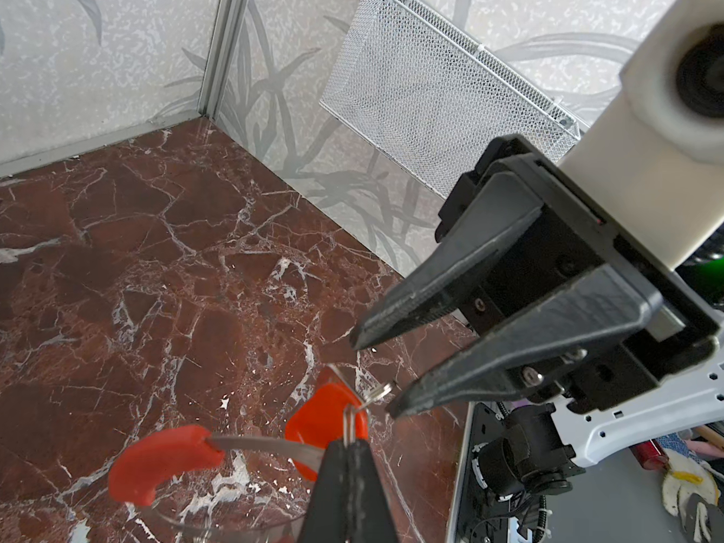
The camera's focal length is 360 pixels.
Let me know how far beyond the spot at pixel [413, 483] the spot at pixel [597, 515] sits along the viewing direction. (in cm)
12.3 cm

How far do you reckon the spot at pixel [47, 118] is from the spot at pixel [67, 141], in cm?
5.0 cm

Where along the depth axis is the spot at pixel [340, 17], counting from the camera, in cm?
61.2 cm

